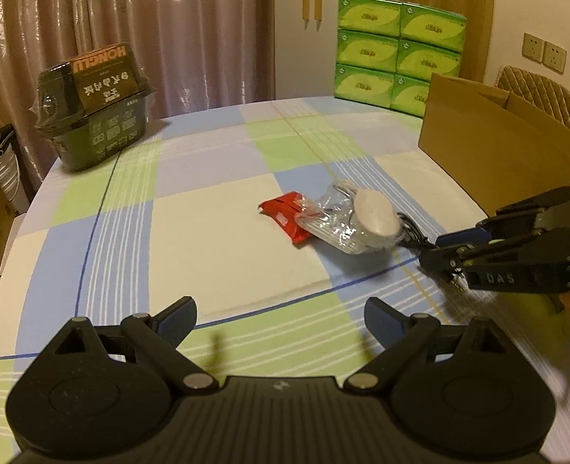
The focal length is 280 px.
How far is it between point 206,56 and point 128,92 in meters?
0.95

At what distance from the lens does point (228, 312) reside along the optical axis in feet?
0.66

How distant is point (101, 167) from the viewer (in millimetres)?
353

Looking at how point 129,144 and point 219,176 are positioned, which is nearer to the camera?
point 219,176

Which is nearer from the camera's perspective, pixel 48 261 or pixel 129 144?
pixel 48 261

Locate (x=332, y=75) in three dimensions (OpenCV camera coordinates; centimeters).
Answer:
(15.5, -51.5, 81.9)

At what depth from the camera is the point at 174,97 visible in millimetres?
1147

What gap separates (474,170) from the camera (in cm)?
30.1

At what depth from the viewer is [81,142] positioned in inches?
12.11

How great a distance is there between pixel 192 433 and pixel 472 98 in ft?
1.31

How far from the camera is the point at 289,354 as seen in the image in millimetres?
178

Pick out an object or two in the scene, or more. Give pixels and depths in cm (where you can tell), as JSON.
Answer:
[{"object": "long curtain", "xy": [155, 39], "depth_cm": 92.7}, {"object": "padded chair", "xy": [539, 92]}, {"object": "worktop", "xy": [196, 225], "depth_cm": 26.8}]

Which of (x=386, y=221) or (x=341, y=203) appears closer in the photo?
(x=386, y=221)

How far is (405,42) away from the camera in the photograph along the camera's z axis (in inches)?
17.18

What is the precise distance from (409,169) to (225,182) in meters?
0.25

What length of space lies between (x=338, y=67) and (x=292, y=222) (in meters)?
0.46

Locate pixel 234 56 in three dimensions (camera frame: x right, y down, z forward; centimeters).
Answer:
(-23.5, -80.8, 110.7)

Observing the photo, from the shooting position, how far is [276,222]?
10.76 inches
